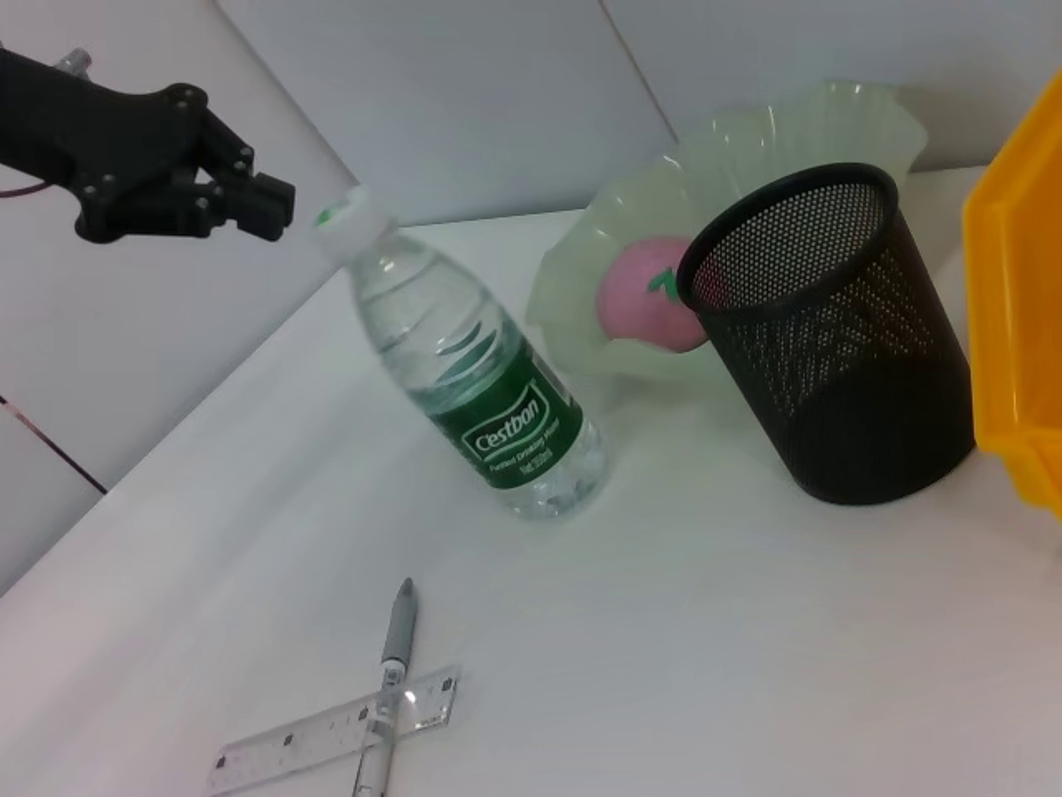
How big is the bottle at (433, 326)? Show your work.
Actual size ≈ 18.1 cm
Endpoints: (329, 209), (587, 499)
Size in the image = sqrt((587 - 329)^2 + (499 - 209)^2) = 388 px
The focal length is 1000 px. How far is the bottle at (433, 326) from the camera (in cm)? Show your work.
Distance from the camera = focal length * actual size / size in the image = 1000 * 18.1 / 388 = 46.6 cm
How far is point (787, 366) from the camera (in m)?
0.35
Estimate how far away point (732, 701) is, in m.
0.35
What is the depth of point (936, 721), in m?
0.31
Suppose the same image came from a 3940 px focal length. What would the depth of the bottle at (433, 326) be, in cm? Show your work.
Distance from the camera = focal length * actual size / size in the image = 3940 * 18.1 / 388 = 183.8 cm
